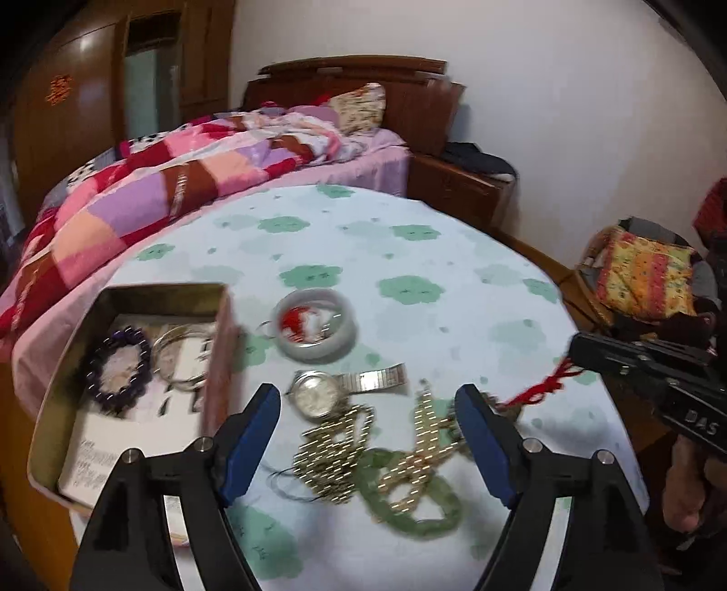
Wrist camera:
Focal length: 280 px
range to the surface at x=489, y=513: 138 mm
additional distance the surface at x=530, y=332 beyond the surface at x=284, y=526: 131 mm
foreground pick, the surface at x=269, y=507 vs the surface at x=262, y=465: the surface at x=269, y=507
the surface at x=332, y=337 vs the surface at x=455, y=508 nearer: the surface at x=455, y=508
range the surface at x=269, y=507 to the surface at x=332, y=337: 136 mm
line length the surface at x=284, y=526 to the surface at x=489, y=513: 132 mm
